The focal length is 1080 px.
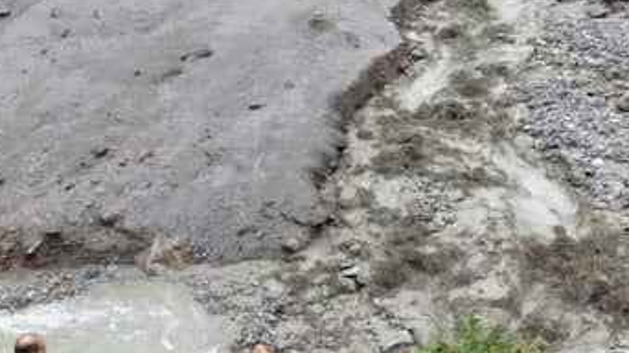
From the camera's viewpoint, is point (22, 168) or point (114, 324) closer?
point (114, 324)

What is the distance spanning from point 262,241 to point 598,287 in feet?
23.8

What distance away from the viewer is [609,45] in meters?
30.7

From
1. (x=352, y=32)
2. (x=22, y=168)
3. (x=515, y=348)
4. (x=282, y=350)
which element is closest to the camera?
(x=515, y=348)

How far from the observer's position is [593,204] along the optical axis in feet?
77.9

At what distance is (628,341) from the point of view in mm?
19569

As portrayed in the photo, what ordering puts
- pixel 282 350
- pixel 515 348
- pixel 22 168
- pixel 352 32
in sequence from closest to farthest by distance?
pixel 515 348 < pixel 282 350 < pixel 22 168 < pixel 352 32

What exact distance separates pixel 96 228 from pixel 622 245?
37.7 feet

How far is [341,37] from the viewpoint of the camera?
3132cm

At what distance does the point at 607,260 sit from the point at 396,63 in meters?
10.7

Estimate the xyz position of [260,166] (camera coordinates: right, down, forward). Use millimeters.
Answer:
(-1272, -239, 25572)

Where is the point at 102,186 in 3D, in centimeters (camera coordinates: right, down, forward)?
(-497, 24, 2553)

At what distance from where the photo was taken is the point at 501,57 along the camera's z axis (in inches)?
1231

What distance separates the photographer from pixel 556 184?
979 inches

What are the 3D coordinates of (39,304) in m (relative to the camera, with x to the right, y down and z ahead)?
(-5.72, 2.66, 22.75)

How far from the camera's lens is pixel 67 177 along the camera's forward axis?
26.1 m

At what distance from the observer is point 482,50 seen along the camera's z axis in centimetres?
3179

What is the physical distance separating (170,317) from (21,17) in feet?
56.5

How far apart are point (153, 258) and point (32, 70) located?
32.9 ft

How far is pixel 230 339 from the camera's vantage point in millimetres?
21320

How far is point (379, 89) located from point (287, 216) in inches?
269

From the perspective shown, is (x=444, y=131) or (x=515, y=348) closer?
(x=515, y=348)
